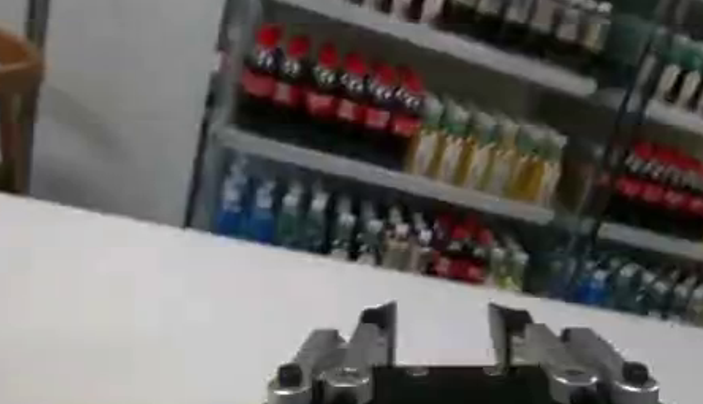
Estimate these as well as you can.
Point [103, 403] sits 331 mm from the camera.
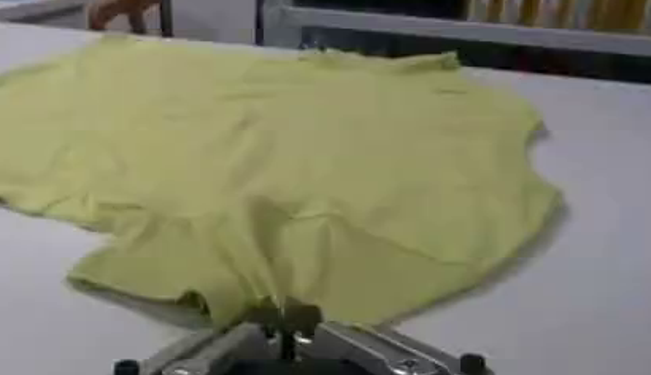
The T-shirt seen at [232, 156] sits 367 mm from the camera.
